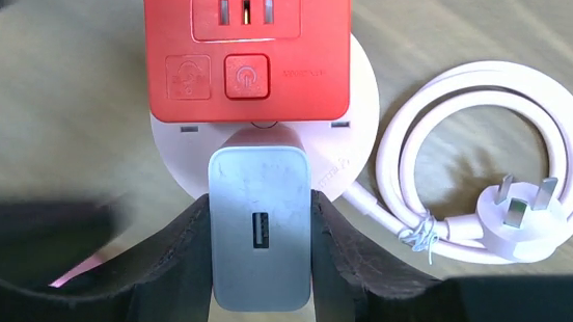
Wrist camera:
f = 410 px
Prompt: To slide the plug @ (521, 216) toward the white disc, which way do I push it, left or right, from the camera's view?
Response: left

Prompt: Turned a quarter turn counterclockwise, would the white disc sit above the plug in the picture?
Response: no

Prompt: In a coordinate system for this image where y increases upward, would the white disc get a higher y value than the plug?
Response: yes

